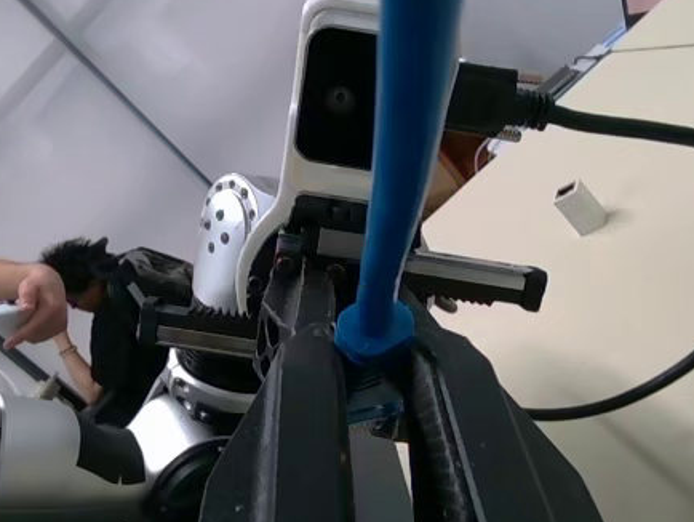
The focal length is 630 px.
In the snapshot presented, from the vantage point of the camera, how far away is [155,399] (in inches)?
13.33

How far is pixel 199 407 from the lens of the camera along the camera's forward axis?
0.311 m

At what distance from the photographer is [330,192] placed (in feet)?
0.606

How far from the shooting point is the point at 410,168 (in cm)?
6.3

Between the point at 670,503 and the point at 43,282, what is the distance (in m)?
0.846

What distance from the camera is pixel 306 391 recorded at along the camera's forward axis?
0.072 metres

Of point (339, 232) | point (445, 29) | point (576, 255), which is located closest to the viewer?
point (445, 29)

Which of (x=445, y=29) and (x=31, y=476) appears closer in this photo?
(x=445, y=29)

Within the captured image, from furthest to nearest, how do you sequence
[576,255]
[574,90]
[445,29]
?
[574,90] > [576,255] > [445,29]

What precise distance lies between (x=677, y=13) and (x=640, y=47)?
0.044m

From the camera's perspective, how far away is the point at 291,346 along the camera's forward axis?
8.0 centimetres

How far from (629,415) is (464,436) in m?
0.265

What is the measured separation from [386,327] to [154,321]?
0.342 ft

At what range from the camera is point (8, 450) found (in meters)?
0.276

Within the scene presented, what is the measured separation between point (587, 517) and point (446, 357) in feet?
0.081

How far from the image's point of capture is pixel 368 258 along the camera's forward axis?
76mm

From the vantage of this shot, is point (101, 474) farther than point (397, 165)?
Yes

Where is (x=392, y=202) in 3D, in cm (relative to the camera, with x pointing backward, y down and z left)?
(-6.7, -0.6, -0.5)

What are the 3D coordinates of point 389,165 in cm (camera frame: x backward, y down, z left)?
(-6.3, -0.9, -0.4)

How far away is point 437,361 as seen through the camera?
0.080 meters

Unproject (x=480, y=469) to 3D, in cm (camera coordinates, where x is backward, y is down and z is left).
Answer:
(-6.4, 2.1, -1.3)

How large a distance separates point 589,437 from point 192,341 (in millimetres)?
212
